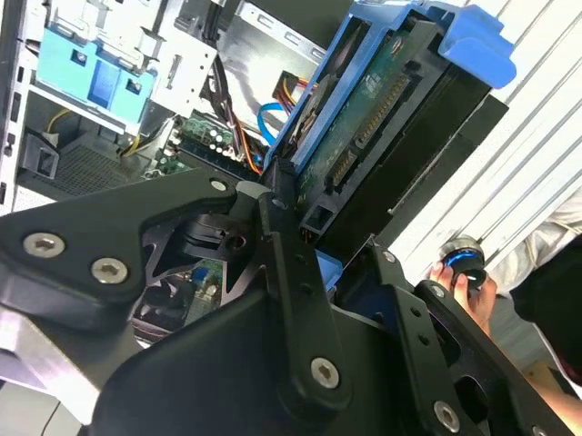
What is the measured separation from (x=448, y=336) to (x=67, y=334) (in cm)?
9.8

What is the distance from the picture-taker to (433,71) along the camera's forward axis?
9.3cm

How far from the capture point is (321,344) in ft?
0.226

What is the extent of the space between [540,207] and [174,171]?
1.715 feet

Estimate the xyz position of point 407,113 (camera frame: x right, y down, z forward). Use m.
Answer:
(0.033, -0.028, 0.099)

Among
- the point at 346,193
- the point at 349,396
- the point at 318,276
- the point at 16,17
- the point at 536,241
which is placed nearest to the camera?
the point at 349,396

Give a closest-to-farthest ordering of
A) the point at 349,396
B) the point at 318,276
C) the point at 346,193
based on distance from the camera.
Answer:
the point at 349,396
the point at 318,276
the point at 346,193

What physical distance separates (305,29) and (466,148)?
159 millimetres

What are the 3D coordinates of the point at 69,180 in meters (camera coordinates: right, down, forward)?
(-0.233, -0.038, 0.380)

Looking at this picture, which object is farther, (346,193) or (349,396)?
(346,193)

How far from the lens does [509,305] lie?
1.807 m

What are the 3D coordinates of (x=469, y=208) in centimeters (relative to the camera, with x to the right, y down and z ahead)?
(26.4, -1.2, 52.5)

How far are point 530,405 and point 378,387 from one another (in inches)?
1.63

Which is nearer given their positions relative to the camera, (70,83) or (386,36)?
(386,36)

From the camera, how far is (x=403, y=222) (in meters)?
0.330

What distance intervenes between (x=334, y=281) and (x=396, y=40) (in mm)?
80

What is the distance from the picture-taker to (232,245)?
110 millimetres

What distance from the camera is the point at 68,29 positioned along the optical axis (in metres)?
0.264

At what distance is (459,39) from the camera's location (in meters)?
0.085

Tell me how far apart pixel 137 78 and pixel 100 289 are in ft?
0.842

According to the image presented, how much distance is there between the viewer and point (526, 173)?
0.493 m

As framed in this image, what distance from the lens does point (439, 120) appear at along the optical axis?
0.098 meters
